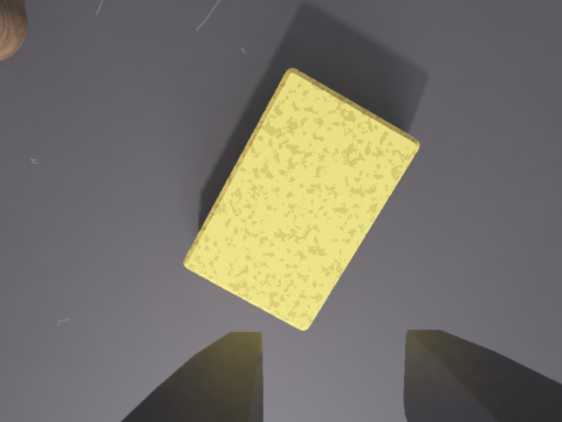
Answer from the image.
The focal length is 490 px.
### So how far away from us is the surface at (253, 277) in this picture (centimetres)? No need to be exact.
Approximately 21 cm.

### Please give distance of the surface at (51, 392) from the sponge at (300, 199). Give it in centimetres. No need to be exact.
Approximately 17 cm.

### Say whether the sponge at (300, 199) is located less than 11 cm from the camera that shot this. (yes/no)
No.

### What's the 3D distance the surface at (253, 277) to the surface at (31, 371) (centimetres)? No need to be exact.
Approximately 14 cm.

